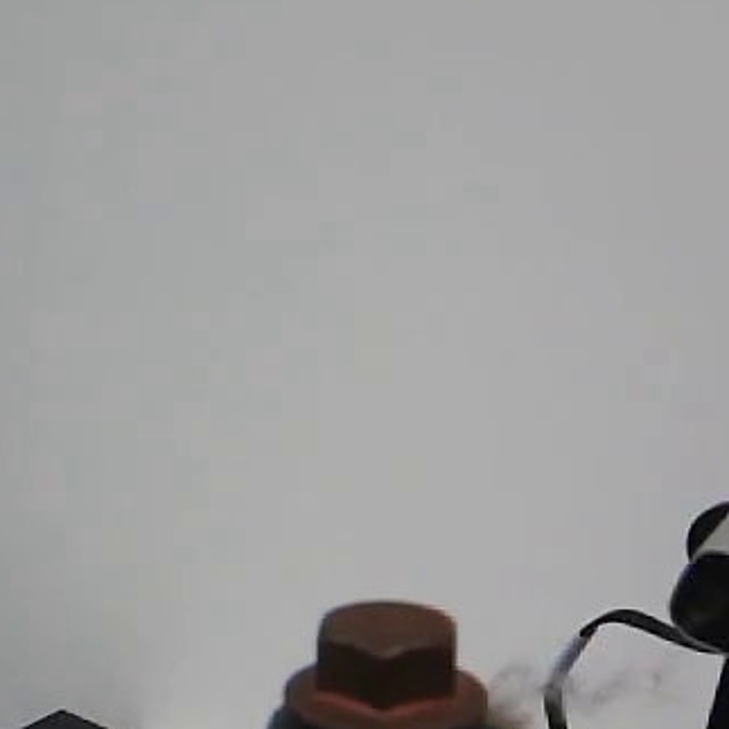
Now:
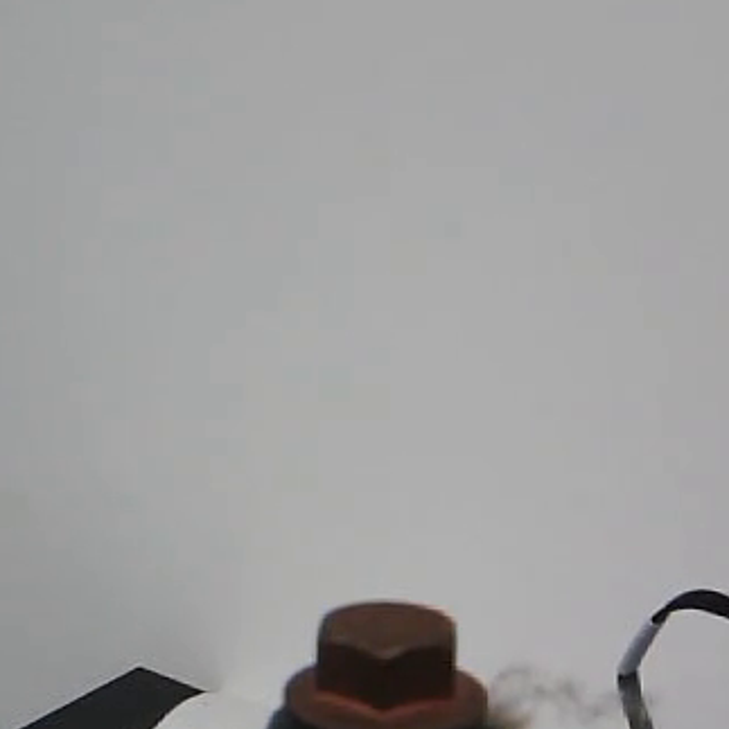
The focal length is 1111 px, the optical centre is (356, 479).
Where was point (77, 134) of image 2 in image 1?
[35, 178]
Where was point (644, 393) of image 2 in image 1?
[576, 464]
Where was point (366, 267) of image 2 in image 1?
[315, 327]
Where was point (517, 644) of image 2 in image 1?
hidden
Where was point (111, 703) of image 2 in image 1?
out of view
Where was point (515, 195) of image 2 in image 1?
[462, 268]
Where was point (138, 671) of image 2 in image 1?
[60, 714]
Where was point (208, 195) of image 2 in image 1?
[163, 247]
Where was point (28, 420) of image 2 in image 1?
out of view
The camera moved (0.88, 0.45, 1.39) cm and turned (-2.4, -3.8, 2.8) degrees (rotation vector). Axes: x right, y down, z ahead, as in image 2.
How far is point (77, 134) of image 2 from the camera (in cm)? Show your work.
In image 1: (35, 178)
Lens distortion: small
With the camera's turn undone = (35, 178) rotated by (2.4, 3.8, -2.8) degrees = (95, 147)
Parallax in x = 95 − 77 = 18 px
Pixels from centre = 95 − 356 = -261 px
Depth = (focal length × move right − pixels from centre × move ahead) / parallax = (1111 × 0.88 − (-261) × 1.39) / 18 = (977.68 − (-362.79)) / 18 = 1340.47 / 18 = 74.5 cm
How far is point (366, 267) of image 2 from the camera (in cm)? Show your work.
In image 1: (315, 327)
Lens distortion: small
With the camera's turn undone = (315, 327) rotated by (2.4, 3.8, -2.8) degrees = (380, 280)
Parallax in x = 380 − 366 = 14 px
Pixels from centre = 380 − 356 = 24 px
Depth = (focal length × move right − pixels from centre × move ahead) / parallax = (1111 × 0.88 − 24 × 1.39) / 14 = (977.68 − 33.36) / 14 = 944.32 / 14 = 67.5 cm
